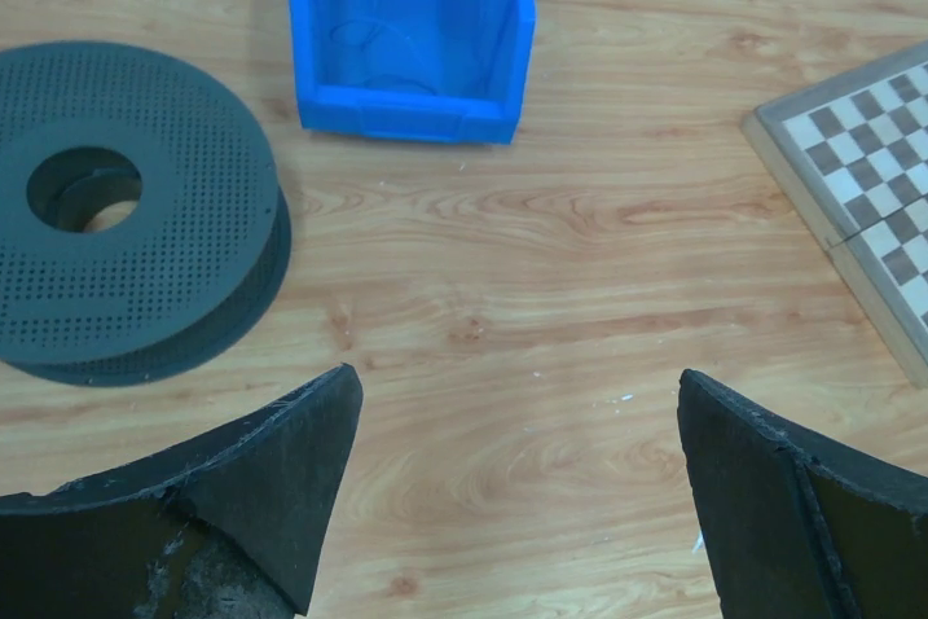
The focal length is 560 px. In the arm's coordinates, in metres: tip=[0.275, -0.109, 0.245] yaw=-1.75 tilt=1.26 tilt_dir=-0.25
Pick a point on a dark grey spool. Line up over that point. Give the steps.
Dark grey spool: at (101, 126)
Spot straight below the gripper: (438, 468)
Offset right in the image ≈ -0.211 m
Offset up in the image ≈ 0.177 m
Image right, in the arm's axes = (cos(yaw), sin(yaw)) = (cos(-1.75), sin(-1.75)) = (-0.178, -0.984)
Image up, in the arm's axes = (-sin(yaw), cos(yaw)) = (0.984, -0.178)
Move = offset right × image right + offset up × image up = -0.211 × (-0.178, -0.984) + 0.177 × (0.984, -0.178) = (0.212, 0.176) m
New position = tip + move = (0.275, -0.109) + (0.212, 0.176) = (0.487, 0.067) m
Length of the move = √(0.212² + 0.176²) = 0.276 m
Lined up before the move (within 0.02 m)? 0.276 ≥ 0.02, so no
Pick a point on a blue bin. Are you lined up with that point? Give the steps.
Blue bin: at (409, 65)
Spot straight below the gripper: (438, 468)
Offset right in the image ≈ -0.044 m
Offset up in the image ≈ 0.318 m
Image right, in the arm's axes = (cos(yaw), sin(yaw)) = (cos(-1.75), sin(-1.75)) = (-0.178, -0.984)
Image up, in the arm's axes = (-sin(yaw), cos(yaw)) = (0.984, -0.178)
Move = offset right × image right + offset up × image up = -0.044 × (-0.178, -0.984) + 0.318 × (0.984, -0.178) = (0.321, -0.013) m
New position = tip + move = (0.275, -0.109) + (0.321, -0.013) = (0.596, -0.122) m
Length of the move = √(0.321² + (-0.013)²) = 0.321 m
Lined up (within 0.02 m)? 0.321 ≥ 0.02, so no
